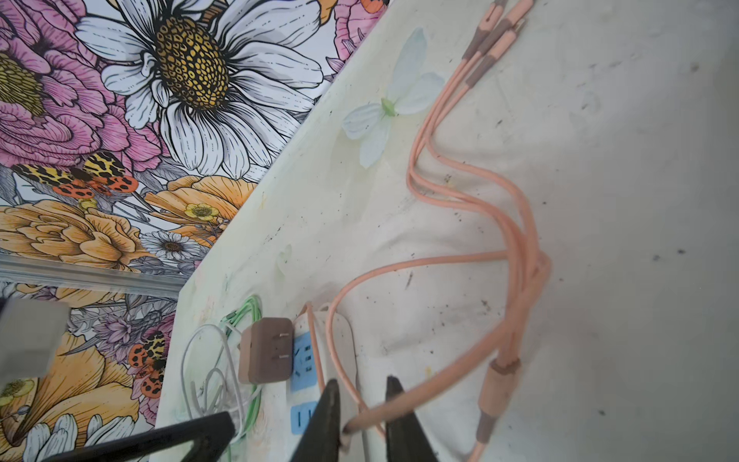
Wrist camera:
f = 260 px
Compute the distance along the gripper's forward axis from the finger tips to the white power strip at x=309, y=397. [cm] about 4.8 centimeters
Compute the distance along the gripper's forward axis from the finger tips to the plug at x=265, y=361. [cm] about 6.5 centimeters
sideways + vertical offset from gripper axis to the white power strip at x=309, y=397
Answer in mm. left by 33 millimeters, down by 72 millimeters
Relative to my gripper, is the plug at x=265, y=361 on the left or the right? left
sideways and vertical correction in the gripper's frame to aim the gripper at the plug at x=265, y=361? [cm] left by 6.5 centimeters, down by 6.1 centimeters
